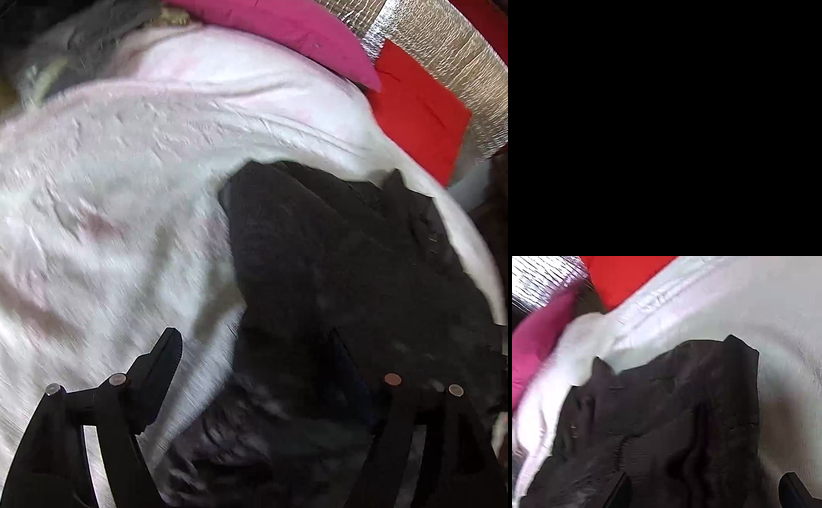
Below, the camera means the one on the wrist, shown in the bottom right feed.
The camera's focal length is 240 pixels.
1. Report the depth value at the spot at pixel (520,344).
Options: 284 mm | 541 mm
541 mm
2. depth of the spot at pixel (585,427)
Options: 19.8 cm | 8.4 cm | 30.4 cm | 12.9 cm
30.4 cm
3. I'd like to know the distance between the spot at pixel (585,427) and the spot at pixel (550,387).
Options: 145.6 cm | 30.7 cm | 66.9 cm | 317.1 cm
30.7 cm
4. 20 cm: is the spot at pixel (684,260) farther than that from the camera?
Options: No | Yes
Yes
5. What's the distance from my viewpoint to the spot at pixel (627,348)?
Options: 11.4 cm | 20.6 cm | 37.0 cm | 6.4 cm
37.0 cm
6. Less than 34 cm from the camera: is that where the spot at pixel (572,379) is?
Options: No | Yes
No
